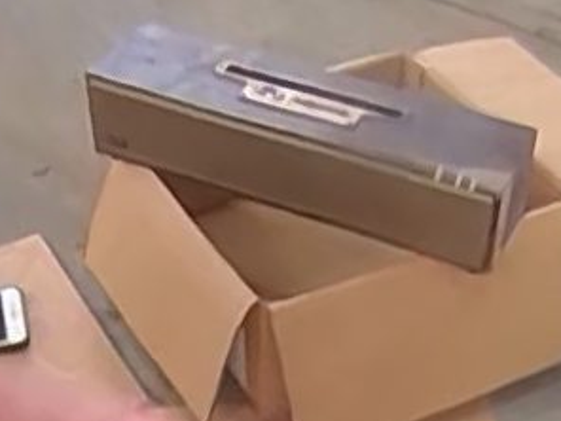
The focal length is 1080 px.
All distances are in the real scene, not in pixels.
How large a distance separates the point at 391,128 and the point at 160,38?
0.237 meters

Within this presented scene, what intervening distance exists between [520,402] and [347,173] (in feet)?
0.830

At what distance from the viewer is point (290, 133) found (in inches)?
36.12

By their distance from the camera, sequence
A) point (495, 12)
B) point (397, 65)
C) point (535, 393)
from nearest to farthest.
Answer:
point (535, 393), point (397, 65), point (495, 12)

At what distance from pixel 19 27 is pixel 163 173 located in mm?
660

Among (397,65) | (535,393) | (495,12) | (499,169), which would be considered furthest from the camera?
(495,12)

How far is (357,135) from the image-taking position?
3.020 feet

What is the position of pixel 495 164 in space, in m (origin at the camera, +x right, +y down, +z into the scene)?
(0.169, -0.037, 0.848)

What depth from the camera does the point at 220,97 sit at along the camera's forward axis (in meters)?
0.950

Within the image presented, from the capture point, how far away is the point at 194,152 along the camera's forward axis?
0.962 metres

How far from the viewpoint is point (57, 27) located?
153.1 cm

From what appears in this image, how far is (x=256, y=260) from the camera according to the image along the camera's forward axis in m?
0.986

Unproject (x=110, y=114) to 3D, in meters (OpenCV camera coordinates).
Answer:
(-0.154, -0.087, 0.999)

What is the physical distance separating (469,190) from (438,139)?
0.073 metres

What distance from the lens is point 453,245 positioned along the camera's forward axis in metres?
0.884

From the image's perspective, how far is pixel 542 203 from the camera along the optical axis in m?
0.961

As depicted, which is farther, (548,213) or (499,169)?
(548,213)

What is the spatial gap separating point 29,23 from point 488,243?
2.975 ft

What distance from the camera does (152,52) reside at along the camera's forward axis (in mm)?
995

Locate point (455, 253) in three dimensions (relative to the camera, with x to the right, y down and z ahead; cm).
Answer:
(14.5, 3.5, 88.7)

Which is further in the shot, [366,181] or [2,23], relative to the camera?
[2,23]

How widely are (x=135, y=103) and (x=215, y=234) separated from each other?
13.6 centimetres
